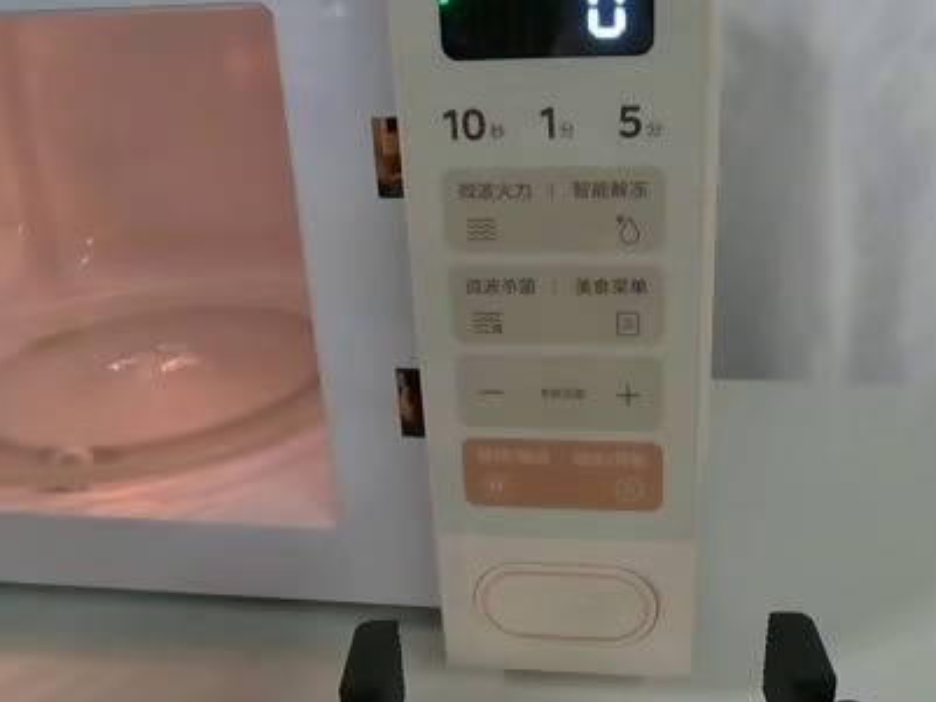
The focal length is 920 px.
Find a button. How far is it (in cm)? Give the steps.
Pixel: (528, 600)
Edges: (476, 595), (658, 609)
Apparent span = sqrt((658 - 476)**2 + (609 - 595)**2) = 183 px
Physical span ~ 5.7 cm
Depth = focal length * physical span / apparent span = 920 * 5.7 / 183 = 28.7 cm
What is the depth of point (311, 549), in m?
0.325
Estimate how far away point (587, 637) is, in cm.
29.4
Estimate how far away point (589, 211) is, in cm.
24.2
